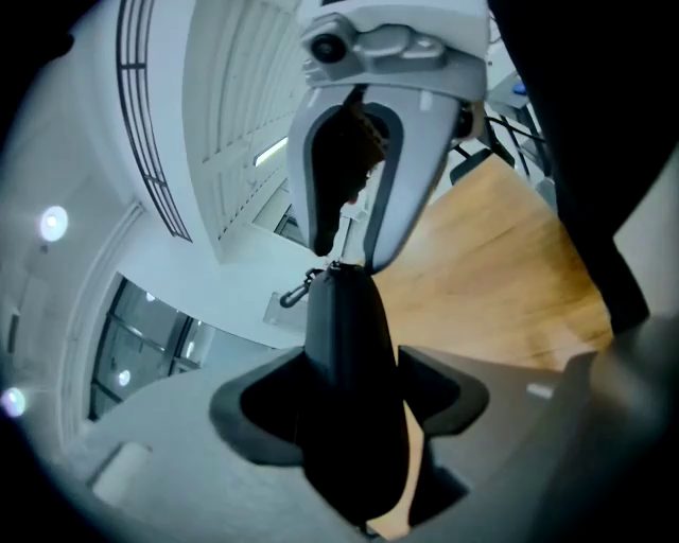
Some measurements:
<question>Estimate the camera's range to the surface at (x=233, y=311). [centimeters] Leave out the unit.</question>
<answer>244.2</answer>
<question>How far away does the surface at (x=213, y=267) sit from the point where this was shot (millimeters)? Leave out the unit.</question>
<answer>2453</answer>
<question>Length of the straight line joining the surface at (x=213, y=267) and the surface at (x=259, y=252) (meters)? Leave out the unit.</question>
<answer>0.921</answer>
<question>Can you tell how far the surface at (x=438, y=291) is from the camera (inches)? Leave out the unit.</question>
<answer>14.1</answer>
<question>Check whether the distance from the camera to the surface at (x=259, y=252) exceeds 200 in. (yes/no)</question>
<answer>No</answer>
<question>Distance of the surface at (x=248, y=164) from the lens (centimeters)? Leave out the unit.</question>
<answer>225.4</answer>
